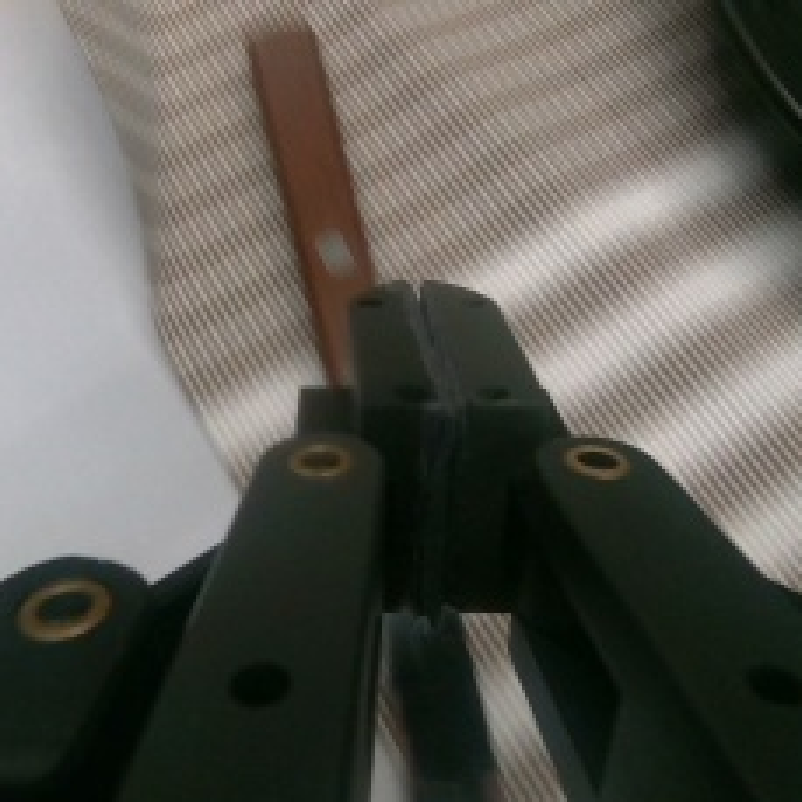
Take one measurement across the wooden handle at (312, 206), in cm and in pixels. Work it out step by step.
Real span ≈ 1.3 cm
Endpoints: (290, 212), (351, 197)
Span in the image = √((351 - 290)² + (212 - 197)²) = 63 px
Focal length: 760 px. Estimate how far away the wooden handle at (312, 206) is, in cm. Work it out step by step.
Depth = focal length · real span / span in the image = 760 · 1.3 / 63 = 15.7 cm
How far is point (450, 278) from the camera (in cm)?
15.4
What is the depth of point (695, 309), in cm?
15.0
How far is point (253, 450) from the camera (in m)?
0.141
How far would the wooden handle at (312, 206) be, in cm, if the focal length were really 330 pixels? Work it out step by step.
Depth = focal length · real span / span in the image = 330 · 1.3 / 63 = 6.8 cm
